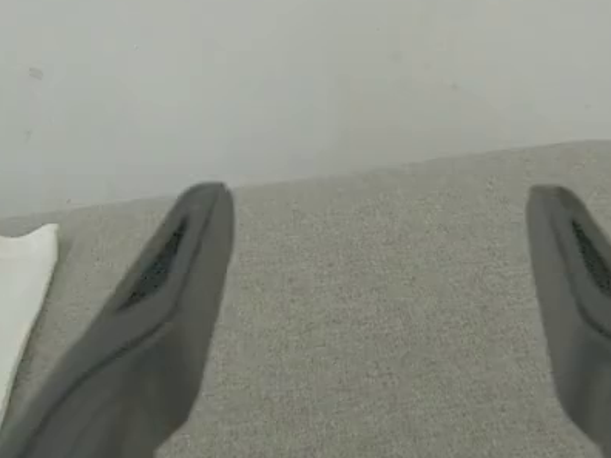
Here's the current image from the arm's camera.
Operator: What's the additional depth of the point at column 216, row 28 compared with the point at column 531, row 356? Answer in mm. Tell me briefly.
Robot: By about 268 mm.
Operator: What's the additional depth of the point at column 284, row 230 compared with the point at column 290, row 341? Answer in mm. Tell me briefly.
Robot: By about 92 mm.
Operator: What's the additional depth of the point at column 590, row 53 compared with the point at column 418, row 213? Answer in mm. Tell me briefly.
Robot: By about 176 mm.
Operator: Tell me the distance from the viewpoint to the point at column 79, row 136. Answer in mm. Tell me briefly.
Robot: Close to 618 mm.
Operator: How much is the distance from the point at column 590, row 53 to the point at column 418, row 213? Answer in mm. Tell me briefly.
Robot: Close to 282 mm.
